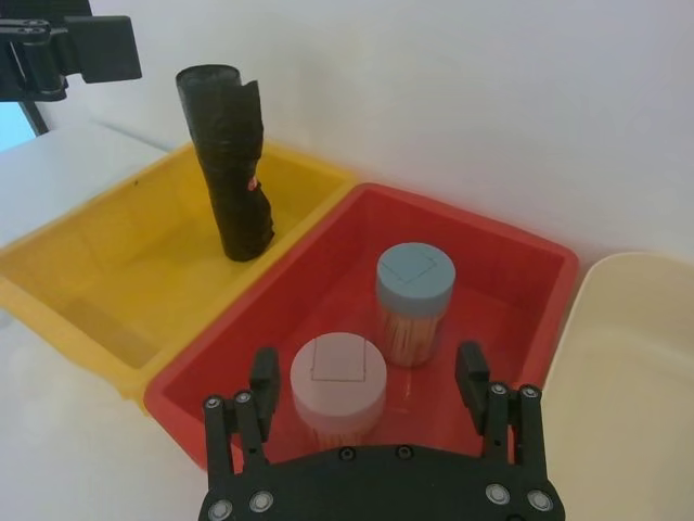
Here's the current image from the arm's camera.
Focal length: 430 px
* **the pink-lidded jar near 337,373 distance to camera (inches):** 9
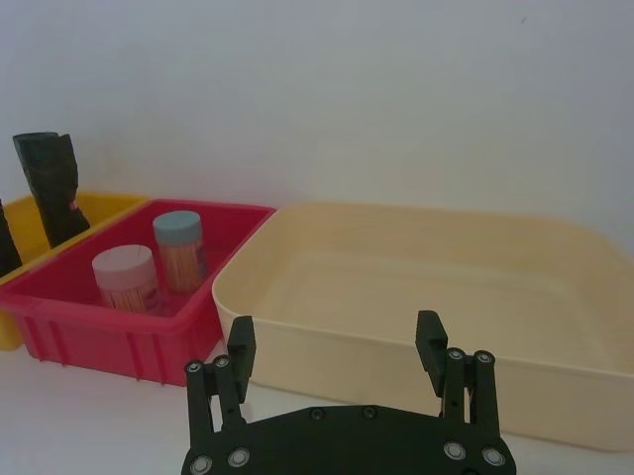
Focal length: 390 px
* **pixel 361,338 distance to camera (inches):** 10
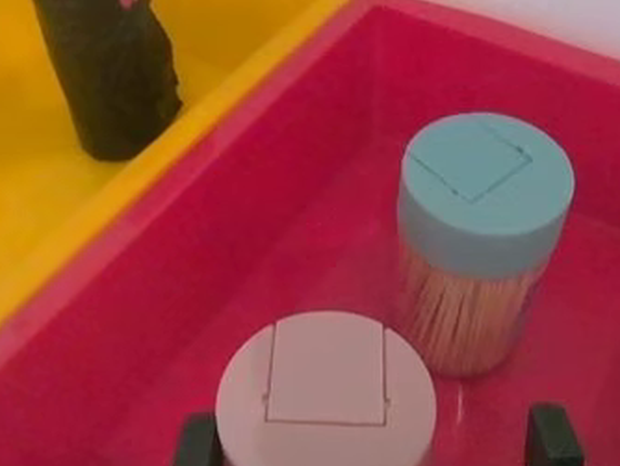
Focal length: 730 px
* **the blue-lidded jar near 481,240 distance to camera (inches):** 8
